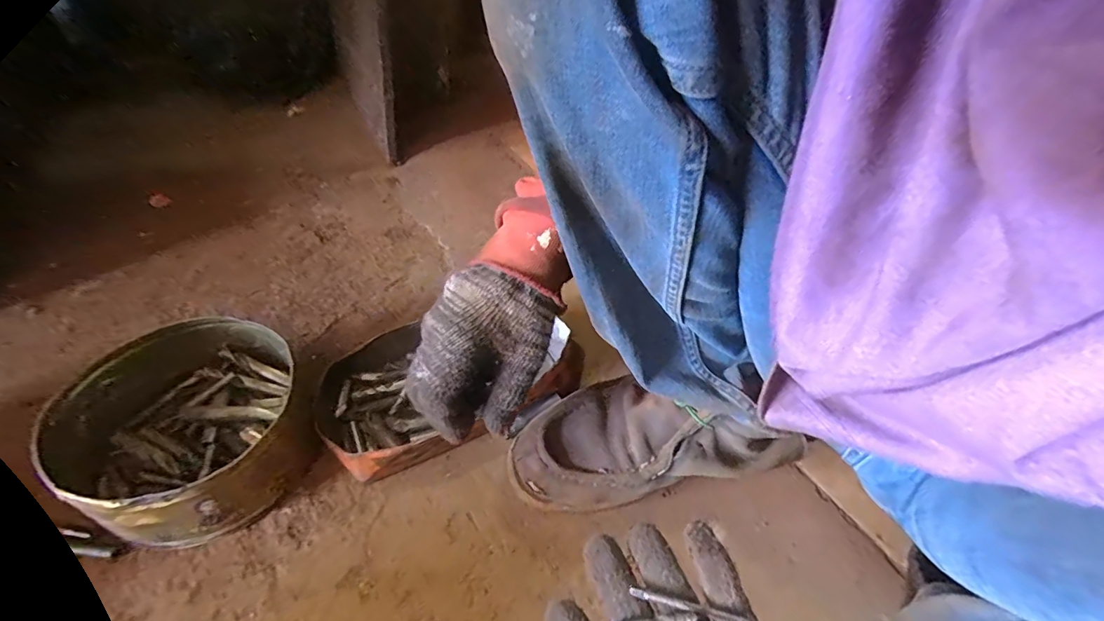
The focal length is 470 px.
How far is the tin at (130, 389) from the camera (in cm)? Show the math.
Edge pixels: (30, 441), (319, 441)
Actual size ≈ 26.6 cm
Size in the image = 319 - 30 = 289 px
Distance = focal length × actual size / size in the image = 470 × 26.6 / 289 = 43.3 cm
